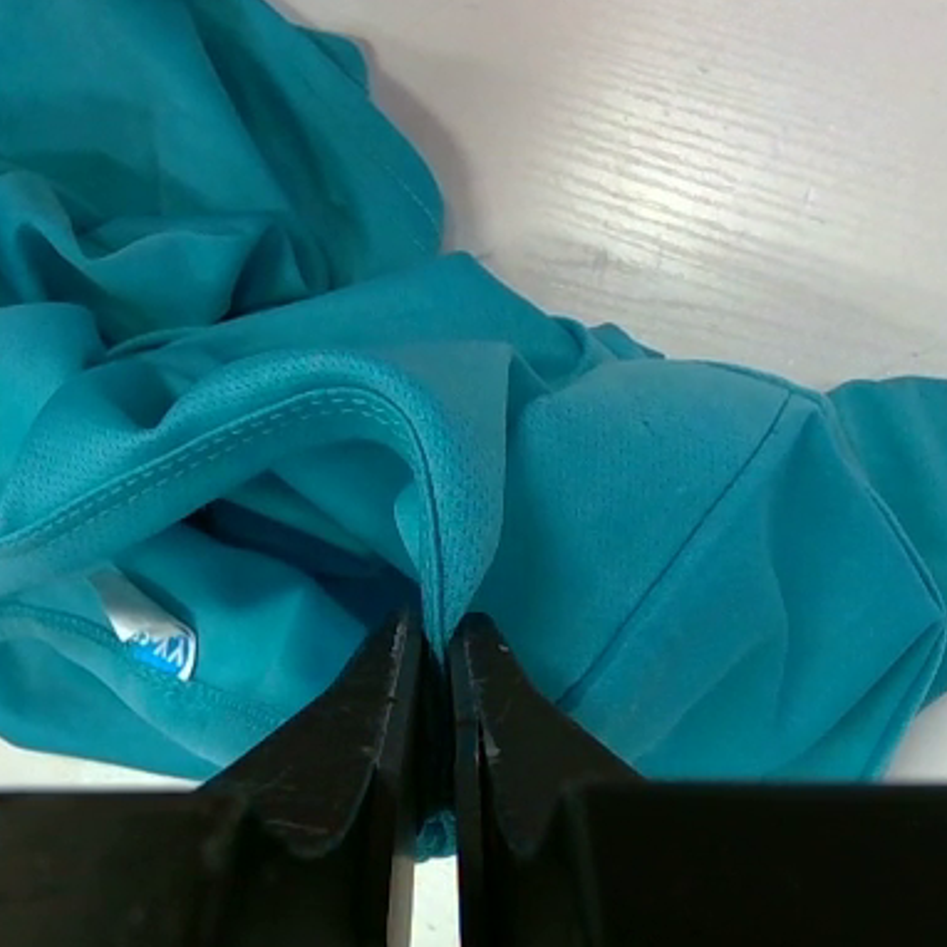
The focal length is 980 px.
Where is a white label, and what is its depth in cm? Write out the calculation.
Location: (159, 640)
Edges: (97, 590), (192, 665)
Size in the image = √((192 - 97)² + (665 - 590)²) = 121 px
Real size ≈ 2.4 cm
Depth = focal length · real size / size in the image = 980 · 2.4 / 121 = 19.4 cm
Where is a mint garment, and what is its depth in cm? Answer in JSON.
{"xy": [28, 219], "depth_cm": 24.5}
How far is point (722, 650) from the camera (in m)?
0.18
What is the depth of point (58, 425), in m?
0.17
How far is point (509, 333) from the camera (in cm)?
22.6
